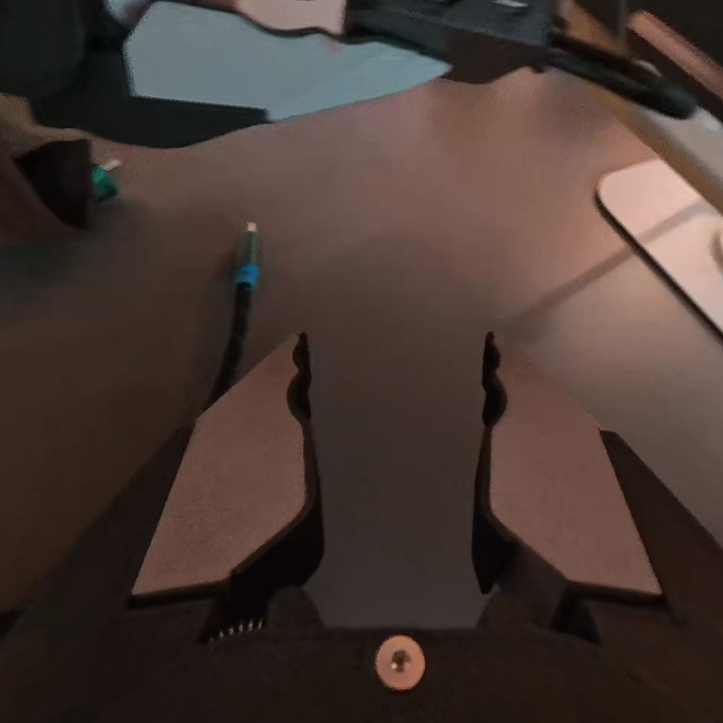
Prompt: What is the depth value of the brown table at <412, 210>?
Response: It's roughly 10.6in from the lens.

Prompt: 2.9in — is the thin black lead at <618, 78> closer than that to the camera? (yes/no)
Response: No.

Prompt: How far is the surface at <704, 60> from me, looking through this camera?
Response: Around 6.9in.

